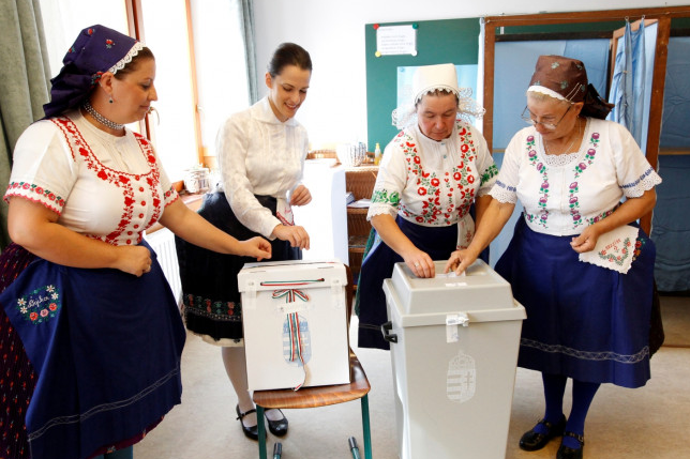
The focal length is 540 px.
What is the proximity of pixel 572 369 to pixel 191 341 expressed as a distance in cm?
221

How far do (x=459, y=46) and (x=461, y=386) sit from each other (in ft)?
9.24

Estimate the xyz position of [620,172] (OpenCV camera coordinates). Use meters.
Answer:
(0.89, -0.18, 1.74)

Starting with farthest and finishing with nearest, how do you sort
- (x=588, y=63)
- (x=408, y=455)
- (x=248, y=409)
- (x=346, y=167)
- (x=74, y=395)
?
(x=346, y=167)
(x=588, y=63)
(x=248, y=409)
(x=408, y=455)
(x=74, y=395)

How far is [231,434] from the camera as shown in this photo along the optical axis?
2.26 m

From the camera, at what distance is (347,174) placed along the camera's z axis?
3.82 m

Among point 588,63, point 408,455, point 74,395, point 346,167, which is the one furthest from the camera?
point 346,167

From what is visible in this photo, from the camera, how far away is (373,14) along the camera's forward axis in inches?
152

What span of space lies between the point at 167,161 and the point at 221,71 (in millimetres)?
788

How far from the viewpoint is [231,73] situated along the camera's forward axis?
12.4ft

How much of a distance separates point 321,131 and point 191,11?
122 centimetres

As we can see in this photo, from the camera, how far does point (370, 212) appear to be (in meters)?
1.89

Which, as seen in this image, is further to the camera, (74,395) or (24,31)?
(24,31)

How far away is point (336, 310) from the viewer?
1.68 metres

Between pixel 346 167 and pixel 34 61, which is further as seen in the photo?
pixel 346 167

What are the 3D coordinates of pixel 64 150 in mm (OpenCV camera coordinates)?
(-663, -187, 1268)

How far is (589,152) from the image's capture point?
5.79 feet

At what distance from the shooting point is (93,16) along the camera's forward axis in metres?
2.78

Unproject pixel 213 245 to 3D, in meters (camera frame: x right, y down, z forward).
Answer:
(-0.42, 0.05, 1.71)

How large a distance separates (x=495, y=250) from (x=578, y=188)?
150cm

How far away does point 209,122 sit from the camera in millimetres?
3848

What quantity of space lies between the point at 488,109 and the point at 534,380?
4.51ft

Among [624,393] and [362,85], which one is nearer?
[624,393]
